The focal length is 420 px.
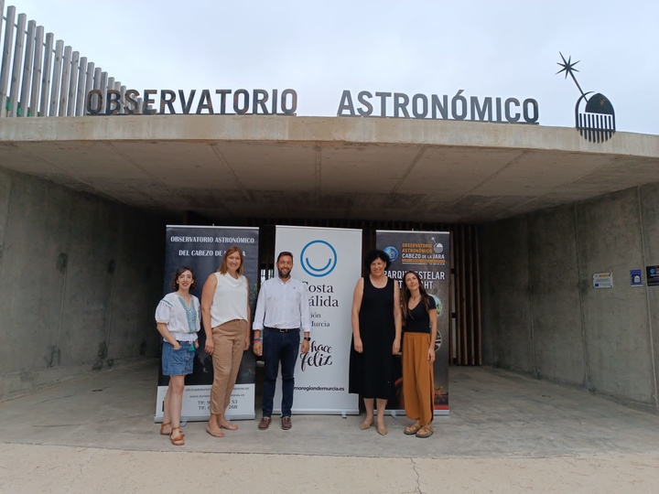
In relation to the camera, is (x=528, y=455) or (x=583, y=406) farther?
(x=583, y=406)

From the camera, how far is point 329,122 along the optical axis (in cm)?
390

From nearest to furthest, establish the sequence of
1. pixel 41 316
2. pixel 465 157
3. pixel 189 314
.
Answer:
1. pixel 189 314
2. pixel 465 157
3. pixel 41 316

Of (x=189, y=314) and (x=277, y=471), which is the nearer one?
(x=277, y=471)

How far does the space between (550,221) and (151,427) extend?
601 cm

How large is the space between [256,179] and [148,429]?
2.99 metres

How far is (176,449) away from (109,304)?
4381mm

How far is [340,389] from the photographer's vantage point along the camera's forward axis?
4301 millimetres

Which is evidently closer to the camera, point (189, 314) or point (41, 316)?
point (189, 314)

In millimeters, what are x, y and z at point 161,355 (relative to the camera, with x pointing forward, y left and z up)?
(3578, 1441, -930)

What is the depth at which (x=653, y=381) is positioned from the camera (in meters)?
4.68

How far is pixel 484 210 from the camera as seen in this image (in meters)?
6.75

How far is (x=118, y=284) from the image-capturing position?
281 inches

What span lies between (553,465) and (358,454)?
1457mm

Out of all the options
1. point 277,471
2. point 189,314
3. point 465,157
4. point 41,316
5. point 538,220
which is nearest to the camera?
point 277,471

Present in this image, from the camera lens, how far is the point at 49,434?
359 centimetres

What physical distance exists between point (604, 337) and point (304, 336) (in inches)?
160

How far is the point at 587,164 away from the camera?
171 inches

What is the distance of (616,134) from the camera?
13.2 ft

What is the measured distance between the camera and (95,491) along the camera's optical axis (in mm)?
2648

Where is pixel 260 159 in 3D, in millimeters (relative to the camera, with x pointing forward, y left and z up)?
(4480, 742, 939)

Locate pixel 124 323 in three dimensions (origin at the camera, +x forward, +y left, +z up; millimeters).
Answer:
(7320, 3606, -1341)

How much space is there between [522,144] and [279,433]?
11.4 ft
